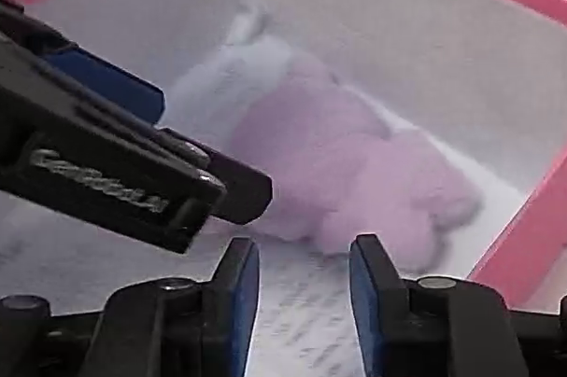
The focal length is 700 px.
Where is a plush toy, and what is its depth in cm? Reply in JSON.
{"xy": [342, 174], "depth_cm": 27.1}
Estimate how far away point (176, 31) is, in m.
0.339
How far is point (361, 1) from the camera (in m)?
0.295
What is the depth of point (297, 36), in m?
0.349
